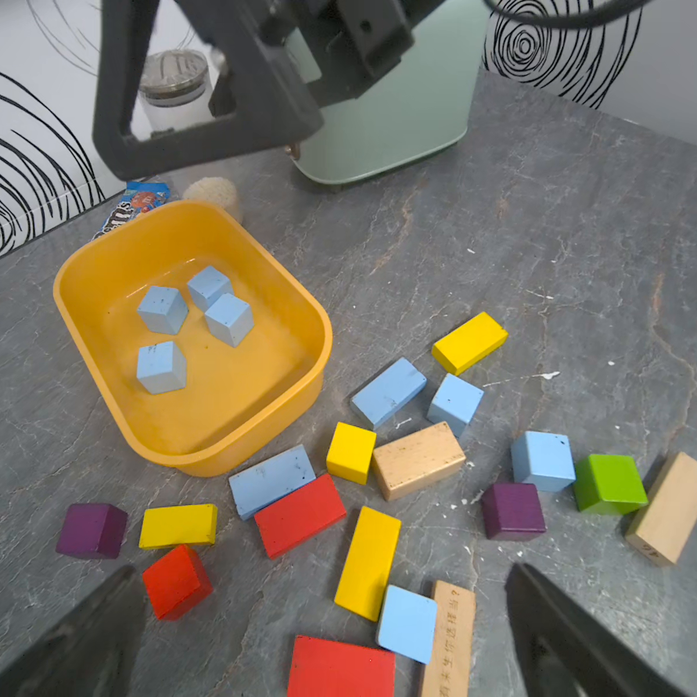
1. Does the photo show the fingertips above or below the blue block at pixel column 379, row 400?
below
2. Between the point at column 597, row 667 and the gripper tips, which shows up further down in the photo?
the point at column 597, row 667
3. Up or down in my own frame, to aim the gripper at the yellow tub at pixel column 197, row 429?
down
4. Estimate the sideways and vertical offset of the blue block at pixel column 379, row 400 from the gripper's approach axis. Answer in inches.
1.8 in right / 3.5 in down
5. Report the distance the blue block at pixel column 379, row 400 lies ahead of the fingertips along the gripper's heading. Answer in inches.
8.0 in
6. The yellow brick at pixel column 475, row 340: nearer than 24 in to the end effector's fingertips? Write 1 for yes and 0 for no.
1
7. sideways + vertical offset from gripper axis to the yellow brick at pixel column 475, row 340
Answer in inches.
5.3 in right / 2.3 in down
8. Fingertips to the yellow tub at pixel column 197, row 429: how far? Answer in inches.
10.0 in
